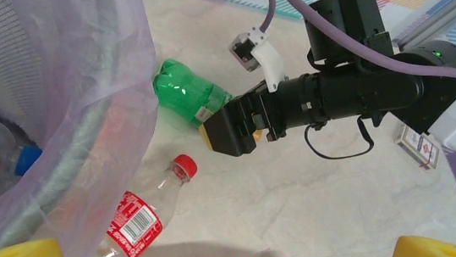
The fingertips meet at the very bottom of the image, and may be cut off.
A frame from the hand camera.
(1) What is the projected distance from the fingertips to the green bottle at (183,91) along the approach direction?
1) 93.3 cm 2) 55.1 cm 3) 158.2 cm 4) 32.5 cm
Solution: 4
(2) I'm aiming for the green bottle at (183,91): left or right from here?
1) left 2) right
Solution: 1
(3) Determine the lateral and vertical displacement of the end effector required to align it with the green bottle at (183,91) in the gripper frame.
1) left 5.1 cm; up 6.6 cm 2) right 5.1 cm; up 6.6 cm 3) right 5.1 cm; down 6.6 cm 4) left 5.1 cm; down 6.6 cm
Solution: 4
